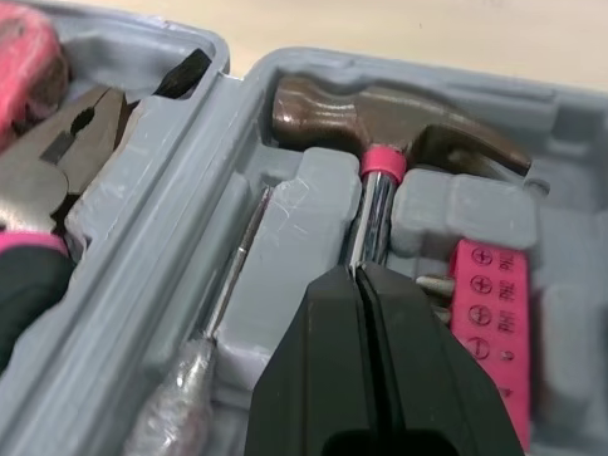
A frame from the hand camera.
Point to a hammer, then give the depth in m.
column 395, row 126, 0.139 m
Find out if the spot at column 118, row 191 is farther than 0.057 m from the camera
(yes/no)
Yes
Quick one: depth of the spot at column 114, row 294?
0.107 m
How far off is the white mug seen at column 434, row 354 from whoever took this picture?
Not in frame
